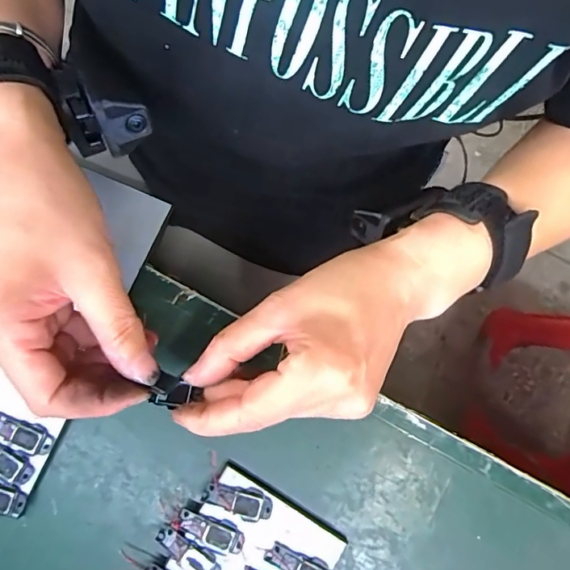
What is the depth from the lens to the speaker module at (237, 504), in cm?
26.8
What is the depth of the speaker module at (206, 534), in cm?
26.4
